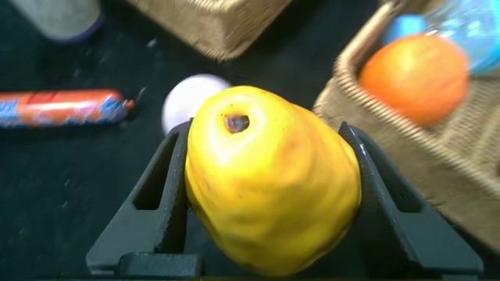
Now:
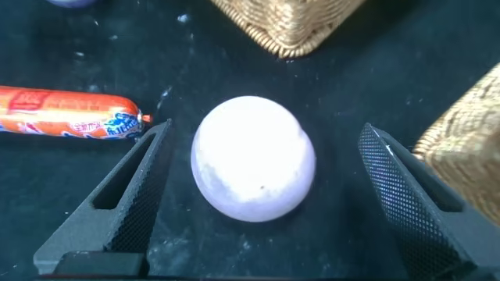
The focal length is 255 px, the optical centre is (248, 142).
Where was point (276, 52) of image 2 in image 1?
[216, 57]
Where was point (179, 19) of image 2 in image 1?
[149, 44]
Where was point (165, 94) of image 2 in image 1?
[141, 91]
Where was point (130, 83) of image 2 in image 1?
[116, 87]
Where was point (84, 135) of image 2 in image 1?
[83, 119]
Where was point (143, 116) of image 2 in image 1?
[127, 103]
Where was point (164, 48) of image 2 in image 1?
[139, 63]
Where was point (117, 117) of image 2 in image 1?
[108, 102]
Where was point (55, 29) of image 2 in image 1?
[58, 58]
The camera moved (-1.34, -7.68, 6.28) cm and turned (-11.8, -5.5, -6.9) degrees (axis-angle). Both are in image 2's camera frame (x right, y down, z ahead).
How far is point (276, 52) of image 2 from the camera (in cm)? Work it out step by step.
In image 1: (216, 57)
Lens distortion: small
With the camera's turn undone = (216, 57) rotated by (11.8, 5.5, 6.9) degrees = (253, -8)
Shift in y = -8 - 52 = -60 px
Pixels from centre = -8 - 142 = -150 px
Depth = (focal length × move down - pixels from centre × move ahead) / shift = (255 × (-7.68) - (-150) × 6.28) / (-60) = (-1958.4 - (-942)) / (-60) = -1016.4 / (-60) = 16.9 cm
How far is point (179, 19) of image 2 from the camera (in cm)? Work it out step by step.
In image 1: (149, 44)
Lens distortion: small
With the camera's turn undone = (149, 44) rotated by (11.8, 5.5, 6.9) degrees = (183, -29)
Shift in y = -29 - 19 = -48 px
Pixels from centre = -29 - 142 = -171 px
Depth = (focal length × move down - pixels from centre × move ahead) / shift = (255 × (-7.68) - (-171) × 6.28) / (-48) = (-1958.4 - (-1073.88)) / (-48) = -884.52 / (-48) = 18.4 cm
